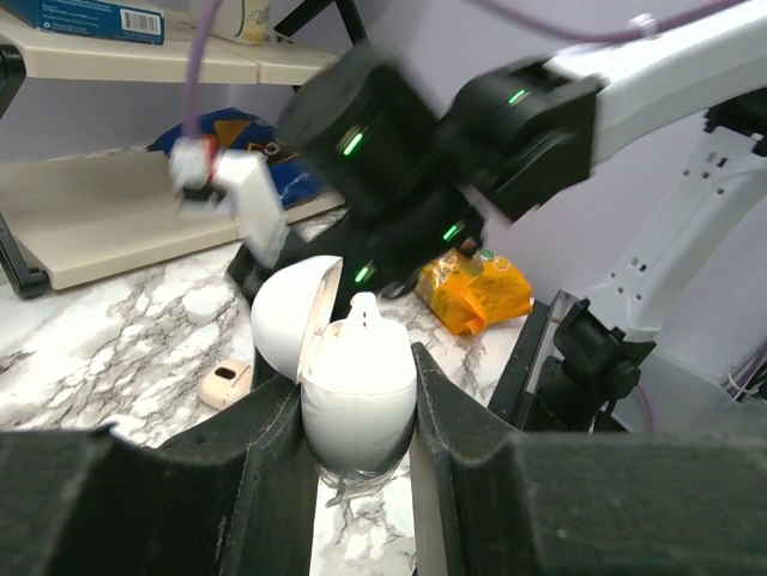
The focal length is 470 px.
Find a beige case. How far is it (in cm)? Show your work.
Pixel: (224, 384)
Opposite edges: (207, 404), (246, 365)
Size in the image = √((246 - 207)² + (404 - 365)²) = 55 px
Real size ≈ 4.9 cm
Distance = focal length × real size / size in the image = 470 × 4.9 / 55 = 41.9 cm
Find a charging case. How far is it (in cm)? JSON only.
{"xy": [352, 365], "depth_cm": 9.7}
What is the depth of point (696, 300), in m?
0.70
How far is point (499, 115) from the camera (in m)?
0.24
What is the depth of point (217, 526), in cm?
5.6
